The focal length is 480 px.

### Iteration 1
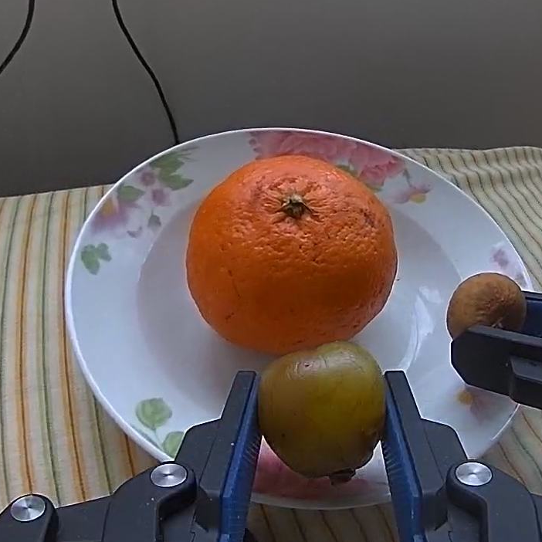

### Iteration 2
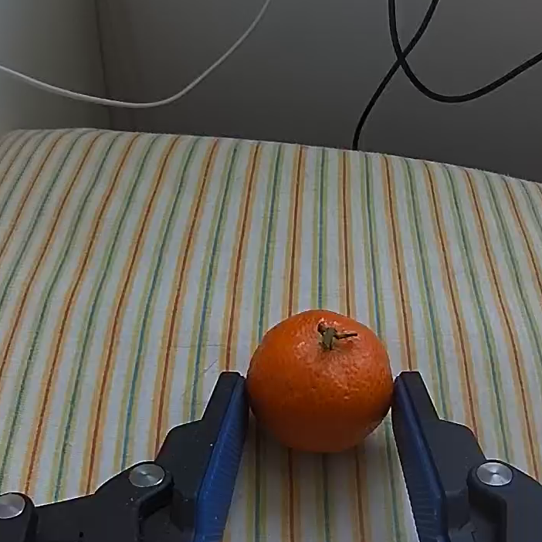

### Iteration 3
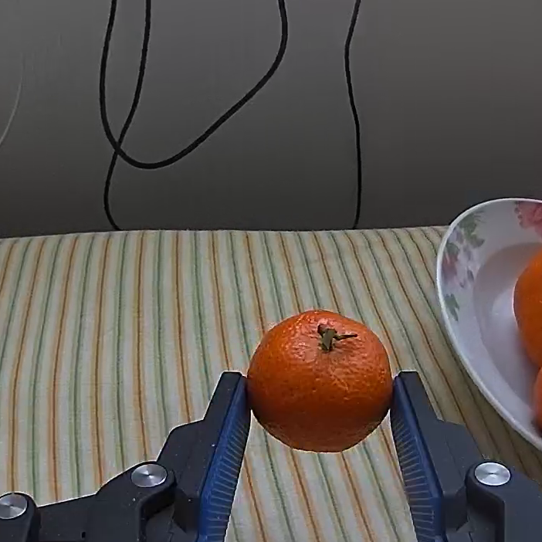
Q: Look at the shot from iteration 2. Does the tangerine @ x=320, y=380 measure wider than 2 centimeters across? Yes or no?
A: yes
